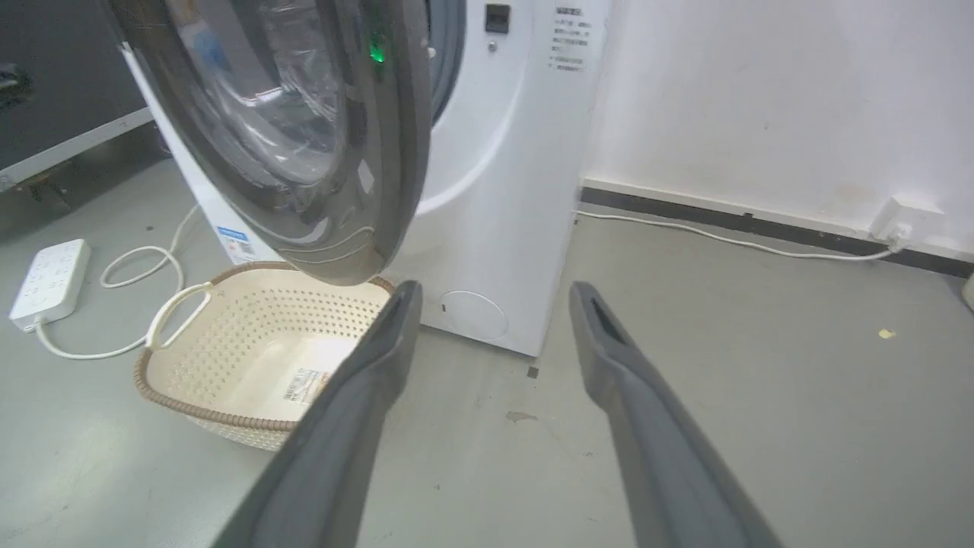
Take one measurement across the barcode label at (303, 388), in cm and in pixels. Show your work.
Actual size ≈ 5.2 cm
Opposite edges: (296, 402), (313, 370)
Size in the image = √((313 - 296)² + (402 - 370)²) = 36 px
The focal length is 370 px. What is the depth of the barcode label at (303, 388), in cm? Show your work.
Distance = focal length × actual size / size in the image = 370 × 5.2 / 36 = 53.4 cm
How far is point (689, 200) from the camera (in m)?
0.873
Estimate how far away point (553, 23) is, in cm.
29.4
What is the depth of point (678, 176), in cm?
85.3
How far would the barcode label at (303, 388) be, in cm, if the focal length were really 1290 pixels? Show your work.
Distance = focal length × actual size / size in the image = 1290 × 5.2 / 36 = 186.3 cm
